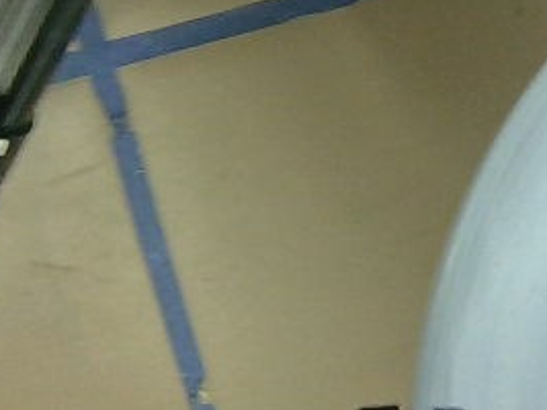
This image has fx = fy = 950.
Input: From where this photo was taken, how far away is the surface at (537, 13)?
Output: 36.3 cm
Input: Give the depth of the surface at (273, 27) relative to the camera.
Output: 34.7 cm
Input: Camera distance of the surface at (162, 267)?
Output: 38.1 cm
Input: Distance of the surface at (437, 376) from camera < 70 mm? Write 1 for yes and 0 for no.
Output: 0
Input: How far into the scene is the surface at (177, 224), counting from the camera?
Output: 37.5 cm
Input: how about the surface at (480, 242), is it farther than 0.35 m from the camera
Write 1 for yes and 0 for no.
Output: 0
